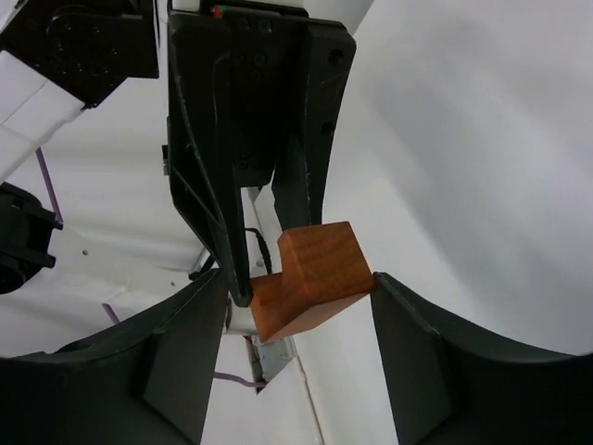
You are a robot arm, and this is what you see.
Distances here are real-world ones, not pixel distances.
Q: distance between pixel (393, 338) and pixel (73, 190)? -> It comes to 82.3 cm.
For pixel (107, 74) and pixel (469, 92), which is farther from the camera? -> Pixel (469, 92) is deeper.
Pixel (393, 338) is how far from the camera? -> Looks like 11.4 cm.
